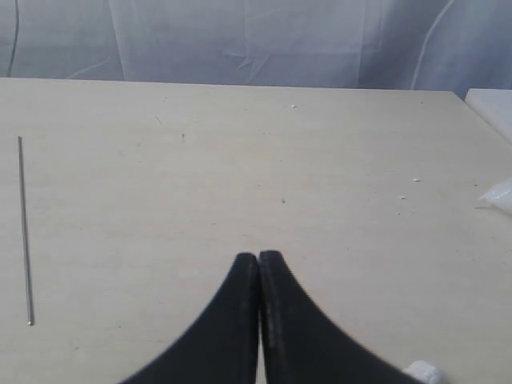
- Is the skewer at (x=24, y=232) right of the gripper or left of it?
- Left for the skewer at (x=24, y=232).
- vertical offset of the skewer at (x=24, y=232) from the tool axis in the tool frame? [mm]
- Go 102 millimetres down.
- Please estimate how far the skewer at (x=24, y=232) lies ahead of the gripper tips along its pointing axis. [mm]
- Around 225 millimetres forward.
